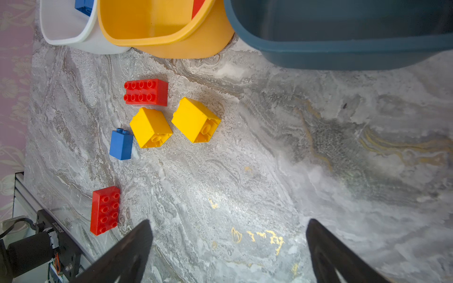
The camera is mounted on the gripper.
Give me the side offset to the white tub at (68,27), measured from the fingertips. Report lengths in millimetres. Tell me briefly. Answer: From here, 269 mm to the left.
Give me the side offset to the blue brick at (121,138), measured from the fingertips. Report lengths in millimetres. Tell me briefly. Answer: From here, 162 mm to the left.
How much further along its pointing direction must the tool tip go to reach the level of the white tub at (68,27)? Report lengths in millimetres. Tell me briefly. Answer: 264 mm from the fingertips.
